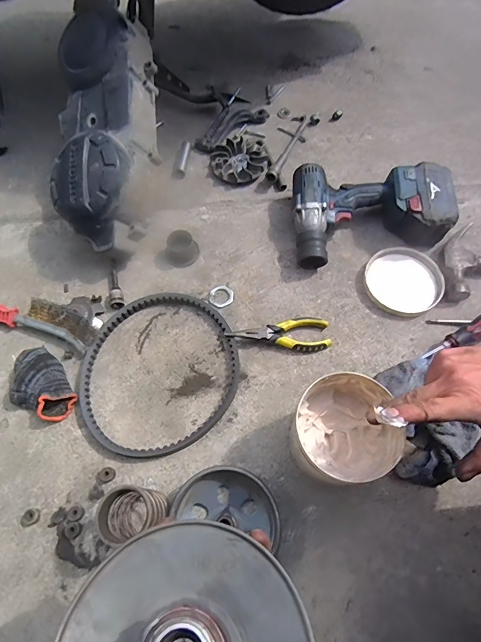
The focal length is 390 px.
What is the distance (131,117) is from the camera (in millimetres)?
586

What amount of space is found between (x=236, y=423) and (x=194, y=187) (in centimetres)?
44.3

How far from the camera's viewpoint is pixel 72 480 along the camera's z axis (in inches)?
20.24

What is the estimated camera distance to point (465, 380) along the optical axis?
1.217ft

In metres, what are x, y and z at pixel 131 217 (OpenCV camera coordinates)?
(-0.171, -0.162, 0.605)

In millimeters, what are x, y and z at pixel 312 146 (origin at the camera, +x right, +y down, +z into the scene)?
(142, -344, 762)

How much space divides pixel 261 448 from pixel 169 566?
0.300 metres

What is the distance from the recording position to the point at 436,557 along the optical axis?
0.473 m

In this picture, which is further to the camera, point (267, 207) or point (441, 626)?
point (267, 207)

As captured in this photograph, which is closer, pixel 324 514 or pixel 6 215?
pixel 324 514

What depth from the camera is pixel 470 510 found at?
49.3 centimetres

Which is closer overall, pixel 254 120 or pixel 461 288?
pixel 461 288

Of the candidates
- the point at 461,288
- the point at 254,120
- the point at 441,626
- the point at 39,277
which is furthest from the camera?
the point at 254,120

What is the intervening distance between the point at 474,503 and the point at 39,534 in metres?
0.553

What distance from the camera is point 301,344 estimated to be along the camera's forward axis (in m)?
0.575

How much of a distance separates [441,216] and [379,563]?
49.0 centimetres

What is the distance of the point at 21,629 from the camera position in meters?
0.439

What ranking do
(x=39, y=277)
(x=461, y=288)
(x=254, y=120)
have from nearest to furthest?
(x=461, y=288) < (x=39, y=277) < (x=254, y=120)

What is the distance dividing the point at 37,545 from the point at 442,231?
2.358 feet

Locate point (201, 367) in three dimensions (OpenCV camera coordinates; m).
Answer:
(-0.058, 0.070, 0.584)

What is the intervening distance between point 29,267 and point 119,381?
0.881 feet

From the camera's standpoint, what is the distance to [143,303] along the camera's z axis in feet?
2.018

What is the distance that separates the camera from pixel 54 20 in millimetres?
960
